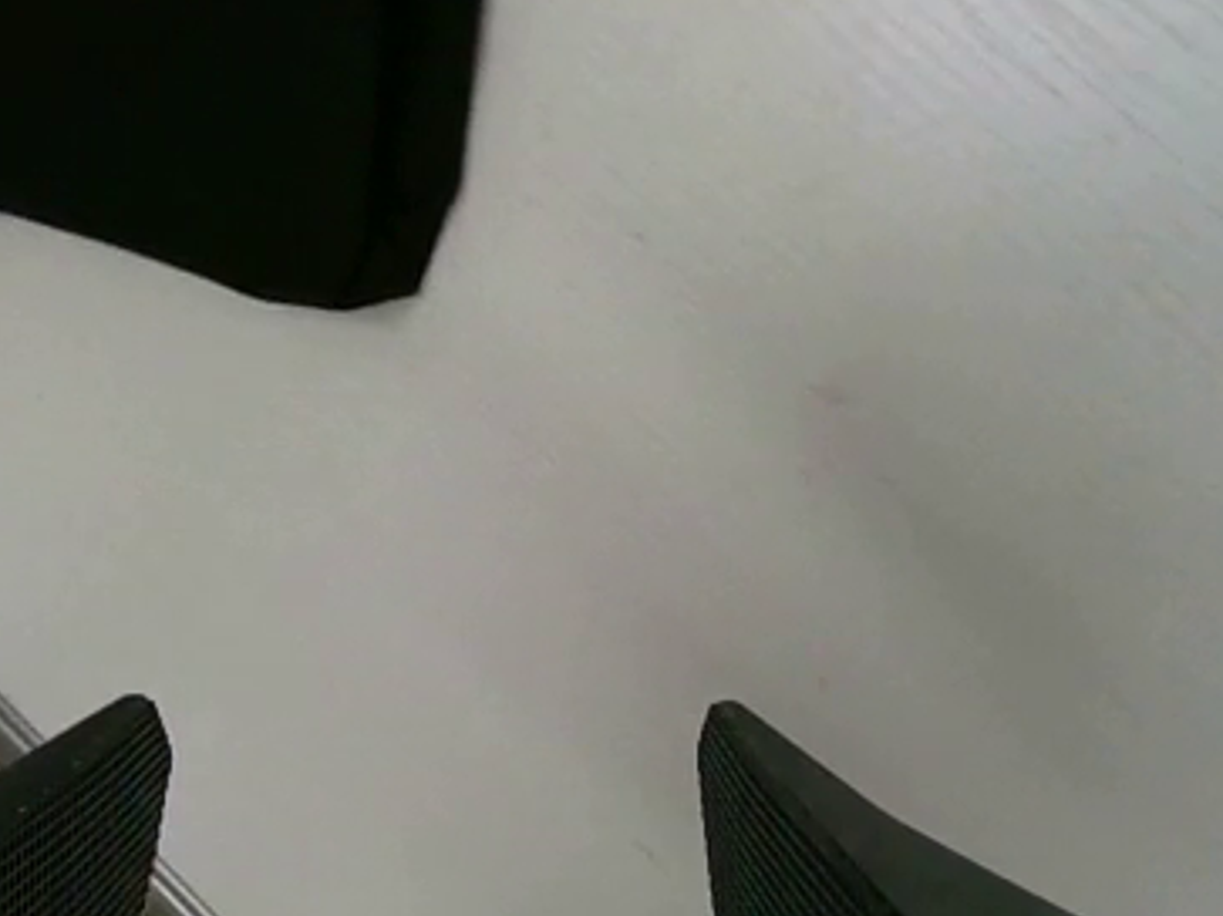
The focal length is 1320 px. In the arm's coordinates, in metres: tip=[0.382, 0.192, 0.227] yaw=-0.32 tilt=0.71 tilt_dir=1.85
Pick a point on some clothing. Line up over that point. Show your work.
Clothing: at (163, 1)
Spot straight below the gripper: (833, 400)
Offset right in the image: about -0.184 m
Offset up in the image: about 0.098 m
Image right, in the arm's axes = (cos(yaw), sin(yaw)) = (cos(-0.32), sin(-0.32)) = (0.949, -0.315)
Image up, in the arm's axes = (-sin(yaw), cos(yaw)) = (0.315, 0.949)
Move = offset right * image right + offset up * image up = -0.184 * (0.949, -0.315) + 0.098 * (0.315, 0.949) = (-0.144, 0.151) m
Goal = tip + move = (0.382, 0.192) + (-0.144, 0.151) = (0.238, 0.343) m
Length of the move = sqrt((-0.144)^2 + 0.151^2) = 0.209 m
Lined up before the move (within 0.02 m)? 0.209 >= 0.02, so no
